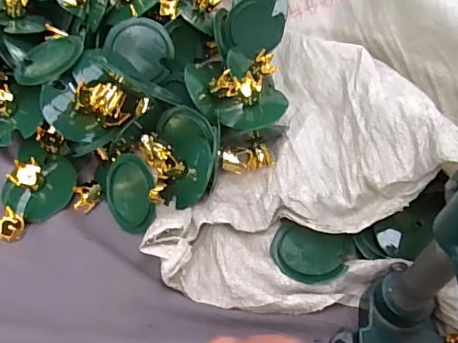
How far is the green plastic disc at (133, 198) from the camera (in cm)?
45.0
